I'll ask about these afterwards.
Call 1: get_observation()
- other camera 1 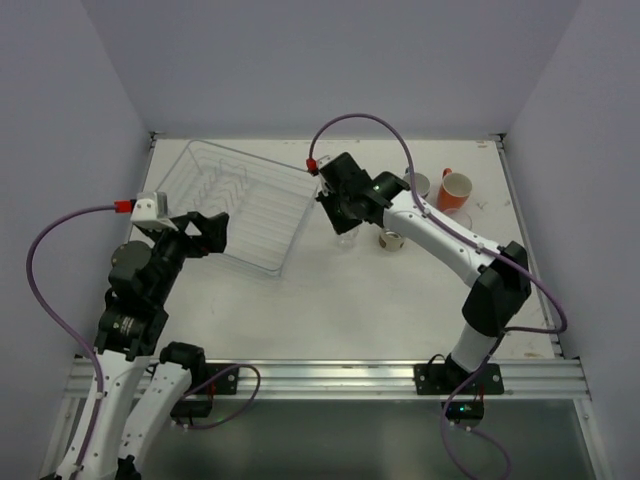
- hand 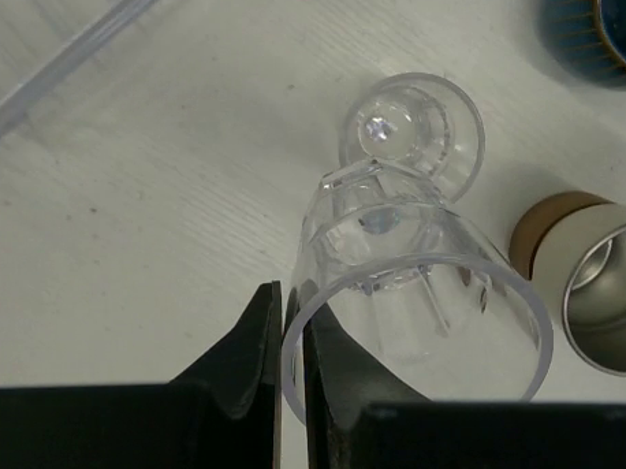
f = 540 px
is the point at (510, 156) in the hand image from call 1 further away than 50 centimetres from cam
Nope.

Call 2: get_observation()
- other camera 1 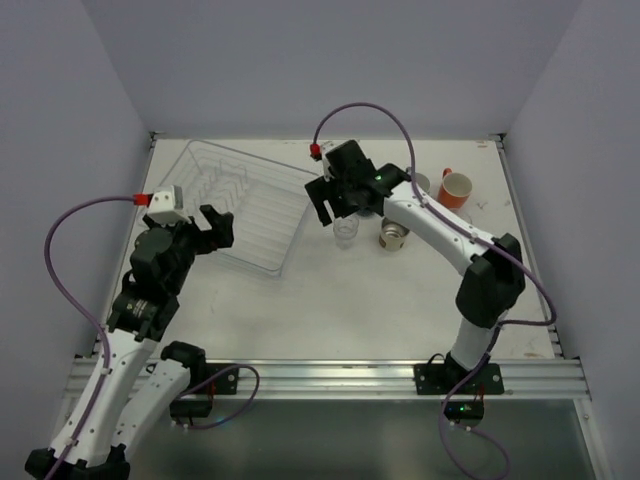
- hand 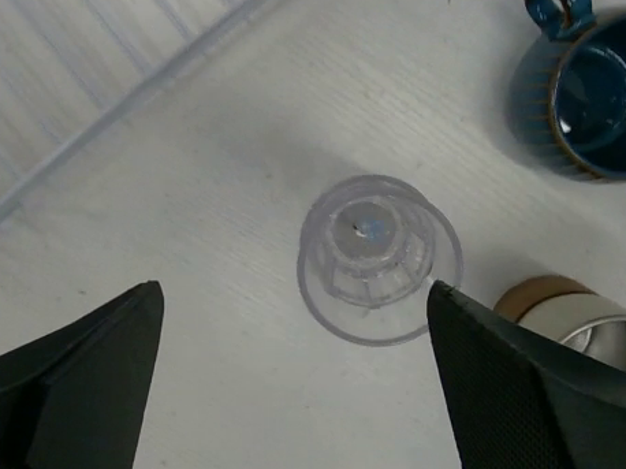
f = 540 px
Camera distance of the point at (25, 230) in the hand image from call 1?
31.1 centimetres.

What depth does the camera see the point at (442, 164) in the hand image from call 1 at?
30.9 centimetres.

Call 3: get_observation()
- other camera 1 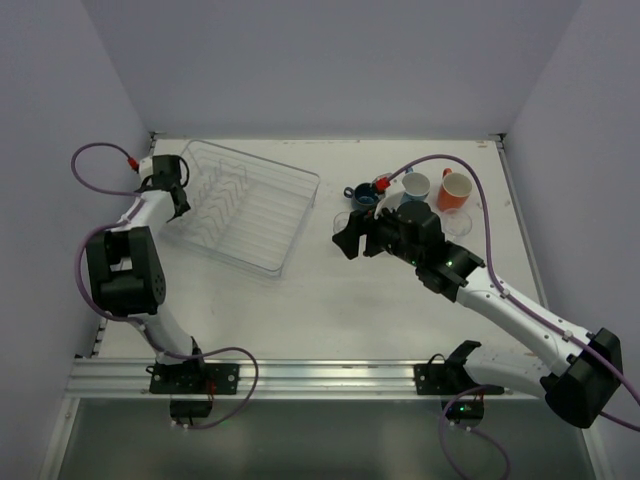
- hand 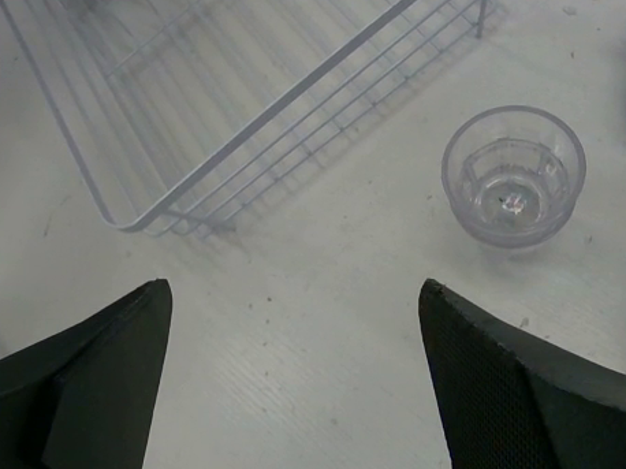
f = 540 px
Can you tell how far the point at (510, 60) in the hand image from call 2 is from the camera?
29.4 centimetres.

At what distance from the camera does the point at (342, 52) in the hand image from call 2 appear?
29.2 centimetres.

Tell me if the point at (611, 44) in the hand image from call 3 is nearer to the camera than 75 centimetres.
Yep.

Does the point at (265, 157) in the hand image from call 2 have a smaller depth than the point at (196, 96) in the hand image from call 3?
Yep.

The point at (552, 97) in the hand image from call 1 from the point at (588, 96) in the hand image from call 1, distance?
2.0 centimetres.

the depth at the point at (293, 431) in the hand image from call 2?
34.4 centimetres.

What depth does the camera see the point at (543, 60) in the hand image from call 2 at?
25.1 centimetres.

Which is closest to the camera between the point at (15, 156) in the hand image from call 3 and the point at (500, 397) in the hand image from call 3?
The point at (500, 397) in the hand image from call 3.

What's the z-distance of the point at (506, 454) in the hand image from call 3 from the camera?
8.8 centimetres.

